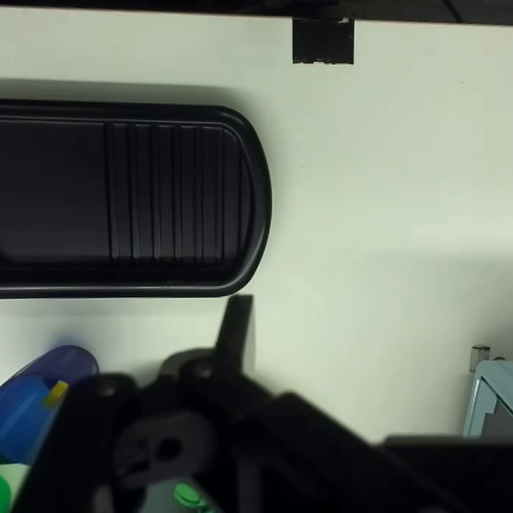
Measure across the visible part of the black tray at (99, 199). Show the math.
Actual span ≈ 15.4 cm
Edge pixels: (98, 103), (98, 295)
Apparent span = 295 - 103 = 192 px
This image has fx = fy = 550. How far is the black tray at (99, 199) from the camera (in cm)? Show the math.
Depth = focal length × actual span / apparent span = 550 × 15.4 / 192 = 44.1 cm
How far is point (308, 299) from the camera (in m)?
0.502
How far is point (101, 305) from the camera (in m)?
0.479
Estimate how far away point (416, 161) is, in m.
0.483
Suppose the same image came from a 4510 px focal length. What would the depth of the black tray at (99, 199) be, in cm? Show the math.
Depth = focal length × actual span / apparent span = 4510 × 15.4 / 192 = 361.7 cm
